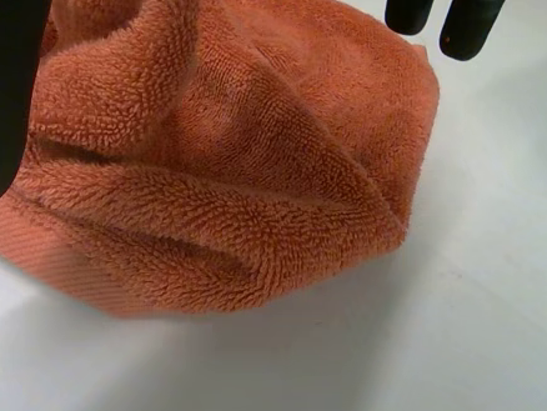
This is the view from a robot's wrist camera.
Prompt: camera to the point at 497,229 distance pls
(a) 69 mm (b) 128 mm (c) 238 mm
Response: (c)

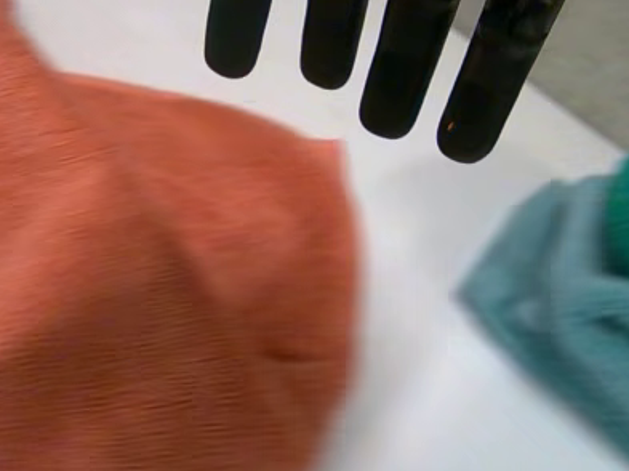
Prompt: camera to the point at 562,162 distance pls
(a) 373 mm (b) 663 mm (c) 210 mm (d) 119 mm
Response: (b)

